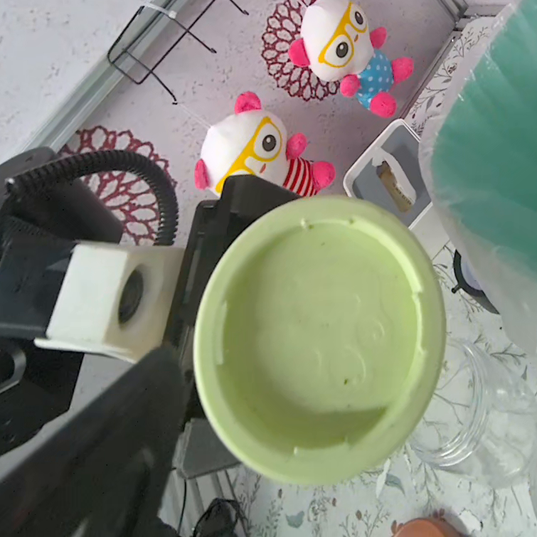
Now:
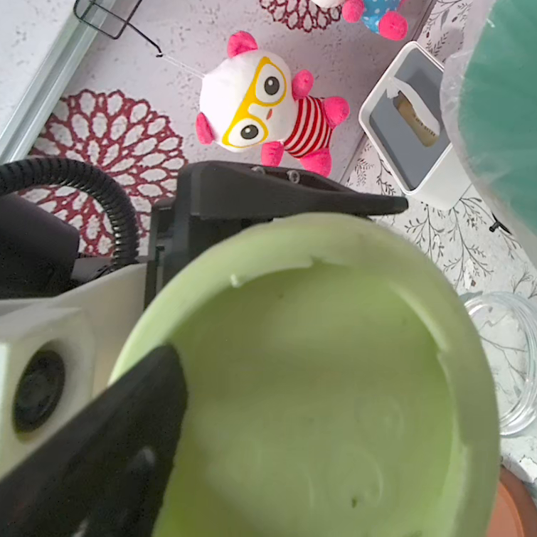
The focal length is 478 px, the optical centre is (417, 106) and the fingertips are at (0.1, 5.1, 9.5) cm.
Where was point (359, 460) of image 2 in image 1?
[352, 356]
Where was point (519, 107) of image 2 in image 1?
[479, 164]
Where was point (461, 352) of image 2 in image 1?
[429, 292]
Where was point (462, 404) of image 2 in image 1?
[425, 325]
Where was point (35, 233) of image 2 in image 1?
[93, 216]
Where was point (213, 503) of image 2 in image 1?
[253, 364]
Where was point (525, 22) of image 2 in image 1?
[487, 100]
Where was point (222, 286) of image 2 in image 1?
[292, 227]
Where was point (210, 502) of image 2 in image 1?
[252, 363]
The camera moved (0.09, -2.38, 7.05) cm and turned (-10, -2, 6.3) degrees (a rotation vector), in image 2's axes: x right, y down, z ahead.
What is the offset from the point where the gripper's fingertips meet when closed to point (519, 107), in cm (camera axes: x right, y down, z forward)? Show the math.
Match in image 1: (479, 164)
Lens distortion: small, but non-square pixels can throw off triangulation
Estimated depth ≈ 22.1 cm
Right of the camera = (x − centre x) × depth ÷ focal length = (519 − 417) × 22.1 ÷ 478 = 4.7 cm
Down from the camera = (y − centre y) × depth ÷ focal length = (107 − 106) × 22.1 ÷ 478 = 0.0 cm
Offset = (right, down, depth) − fingertips = (4.7, 0.0, 22.1) − (0.1, 5.1, 9.5) = (4.6, -5.1, 12.6) cm
Between the fingers? no
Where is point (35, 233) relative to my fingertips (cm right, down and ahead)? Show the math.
Match in image 1: (93, 216)
Lens distortion: small
Without the rotation = (93, 216) rotated by (10, 2, -6.3) degrees = (135, 161)
Parallax in x = 135 − 35 = 100 px
Pixels from centre = 135 − 417 = -282 px
Depth = (focal length × move right − pixels from centre × move ahead) ÷ parallax = (478 × 0.09 − (-282) × 7.05) ÷ 100 = (43.02 − (-1988.1)) ÷ 100 = 2031.12 ÷ 100 = 20.3 cm
Right of the camera ≈ -16.3 cm
Down from the camera ≈ 5.1 cm
Offset = (right, down, depth) − fingertips = (-16.3, 5.1, 20.3) − (0.1, 5.1, 9.5) = (-16.4, 0.0, 10.8) cm
Between the fingers? no
